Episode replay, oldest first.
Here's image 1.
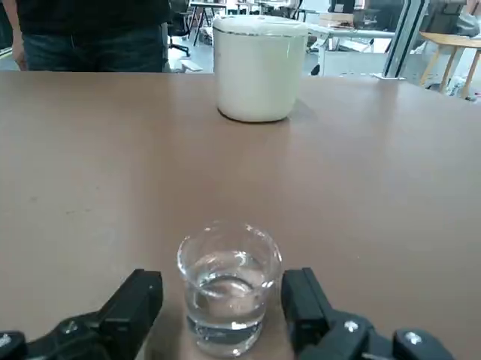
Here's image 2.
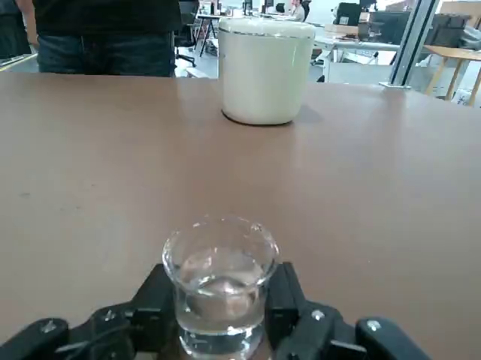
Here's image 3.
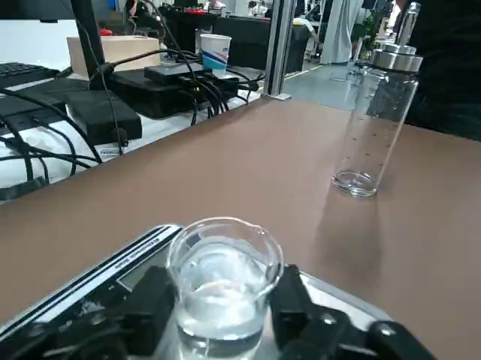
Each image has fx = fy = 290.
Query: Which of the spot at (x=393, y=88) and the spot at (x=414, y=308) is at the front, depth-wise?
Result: The spot at (x=414, y=308).
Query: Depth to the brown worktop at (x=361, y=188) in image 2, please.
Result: 0.30 metres.
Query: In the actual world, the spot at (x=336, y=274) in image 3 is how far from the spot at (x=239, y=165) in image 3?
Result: 0.21 metres.
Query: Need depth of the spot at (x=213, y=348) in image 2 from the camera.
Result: 0.12 metres.
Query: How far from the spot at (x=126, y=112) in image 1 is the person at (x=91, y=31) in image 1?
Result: 0.37 metres.
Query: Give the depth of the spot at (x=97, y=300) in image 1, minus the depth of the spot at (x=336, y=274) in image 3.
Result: -0.07 metres.
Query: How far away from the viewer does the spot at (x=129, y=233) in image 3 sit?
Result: 0.27 metres.
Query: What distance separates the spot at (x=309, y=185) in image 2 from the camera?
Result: 0.30 metres.
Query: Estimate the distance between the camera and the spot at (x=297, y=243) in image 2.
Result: 0.22 metres.
